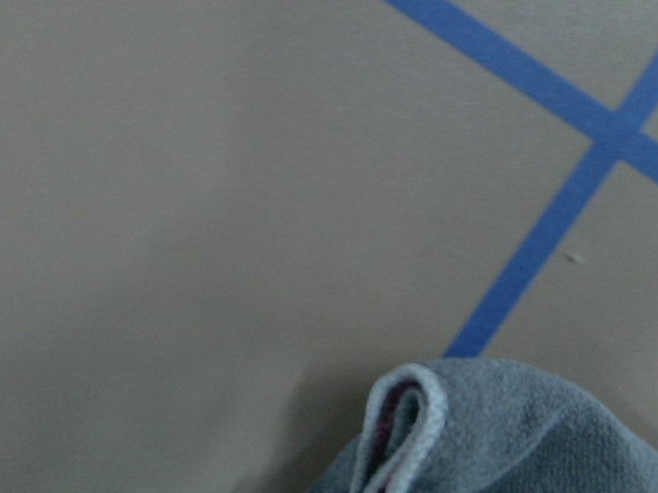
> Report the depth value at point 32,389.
around 17.3 cm
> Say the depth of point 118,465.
around 17.8 cm
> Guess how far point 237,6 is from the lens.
around 15.6 cm
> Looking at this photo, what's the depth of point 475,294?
around 17.2 cm
